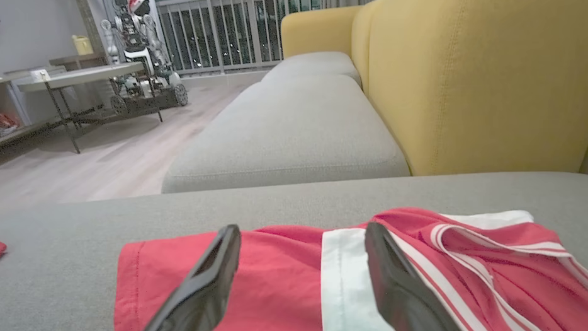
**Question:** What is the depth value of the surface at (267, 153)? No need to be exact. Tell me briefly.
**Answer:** Around 69 cm.

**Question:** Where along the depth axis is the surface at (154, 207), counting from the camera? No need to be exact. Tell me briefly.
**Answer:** I'd say 47 cm.

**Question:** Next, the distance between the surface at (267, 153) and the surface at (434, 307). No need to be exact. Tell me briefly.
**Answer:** Around 63 cm.

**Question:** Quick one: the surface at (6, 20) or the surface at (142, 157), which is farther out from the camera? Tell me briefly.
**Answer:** The surface at (6, 20).

